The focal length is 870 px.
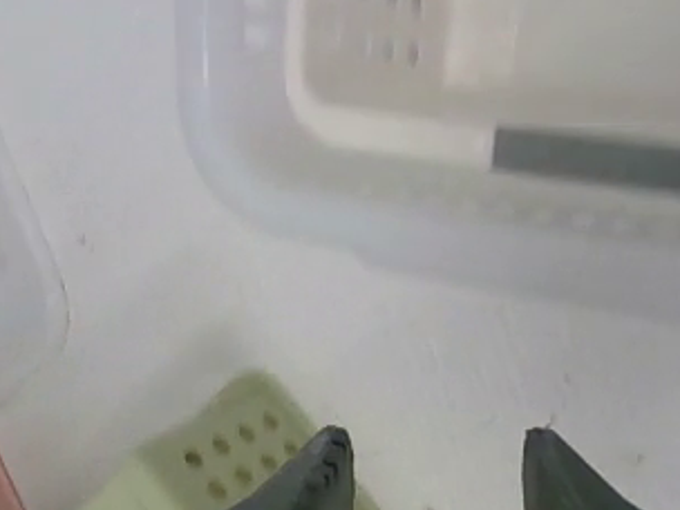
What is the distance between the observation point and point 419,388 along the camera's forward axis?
347 mm

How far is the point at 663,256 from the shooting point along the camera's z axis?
196mm

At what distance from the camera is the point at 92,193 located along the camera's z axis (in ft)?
1.404

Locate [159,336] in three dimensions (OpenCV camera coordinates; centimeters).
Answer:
(-8.3, 3.9, 41.7)

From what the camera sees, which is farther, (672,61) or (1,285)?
(1,285)

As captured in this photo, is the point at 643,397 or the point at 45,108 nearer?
the point at 643,397

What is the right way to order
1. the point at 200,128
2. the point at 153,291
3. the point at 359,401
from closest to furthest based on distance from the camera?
the point at 200,128, the point at 359,401, the point at 153,291

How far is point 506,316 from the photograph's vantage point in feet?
1.061

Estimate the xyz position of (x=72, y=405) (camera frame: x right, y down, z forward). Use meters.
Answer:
(-0.134, 0.077, 0.454)

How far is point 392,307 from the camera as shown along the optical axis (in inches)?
13.75

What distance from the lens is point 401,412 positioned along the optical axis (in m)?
0.353

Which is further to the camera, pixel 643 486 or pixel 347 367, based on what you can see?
pixel 347 367

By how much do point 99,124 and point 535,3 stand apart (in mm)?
212

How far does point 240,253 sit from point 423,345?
0.094 m

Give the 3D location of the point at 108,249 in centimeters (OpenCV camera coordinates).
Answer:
(-10.7, -0.1, 42.7)

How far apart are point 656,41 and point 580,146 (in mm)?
97

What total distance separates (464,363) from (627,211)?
0.475 feet

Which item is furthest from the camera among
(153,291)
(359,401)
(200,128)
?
(153,291)

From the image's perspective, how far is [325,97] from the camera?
0.261 m

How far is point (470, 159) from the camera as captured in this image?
8.92 inches

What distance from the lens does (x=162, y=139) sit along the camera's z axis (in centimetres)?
40.2

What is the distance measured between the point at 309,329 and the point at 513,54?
0.140 m

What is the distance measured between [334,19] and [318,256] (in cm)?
11.4
